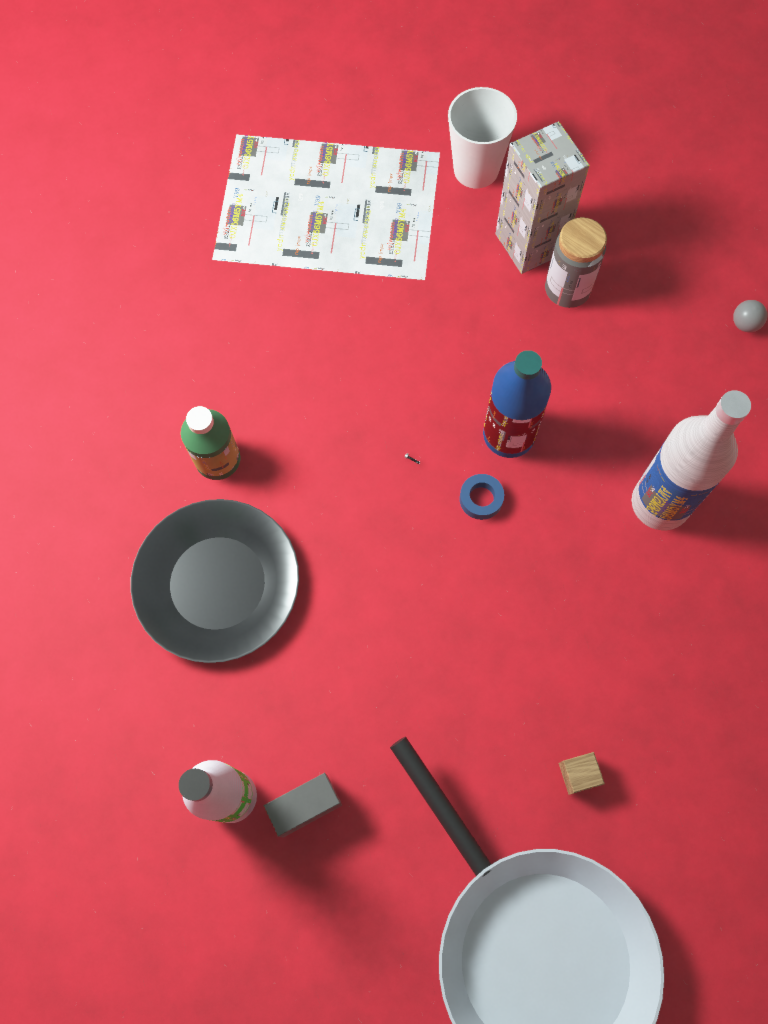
the point at (496, 997) depth	3.7 feet
the bottle at (210, 443) ↔ the jar at (575, 262) distance	1.7 feet
the bottle at (210, 443) distance to camera	4.0 feet
the box at (539, 194) z-depth	4.1 feet
the jar at (575, 262) camera distance	4.2 feet
the cup at (480, 124) z distance from camera	4.7 feet
range delta the point at (325, 253) minus the point at (575, 986)	1.0 feet
